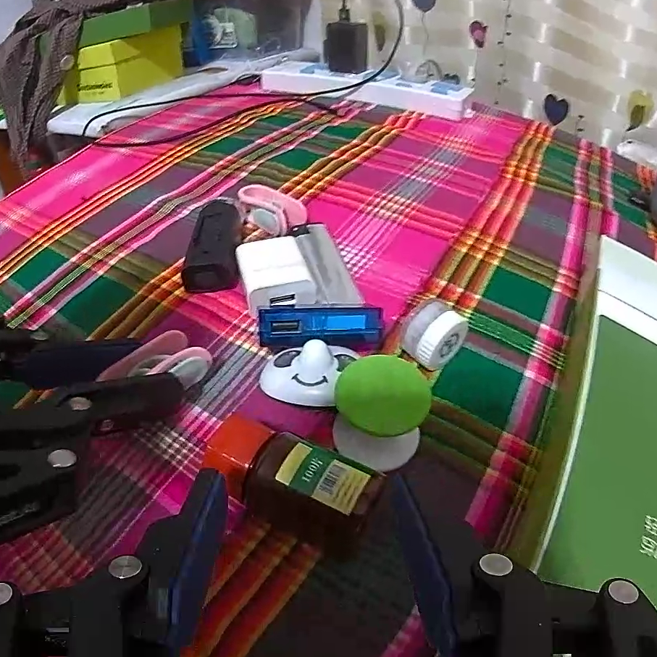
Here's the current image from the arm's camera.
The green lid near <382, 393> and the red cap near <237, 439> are 5.1 centimeters apart.
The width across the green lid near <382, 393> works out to 3.3 centimeters.
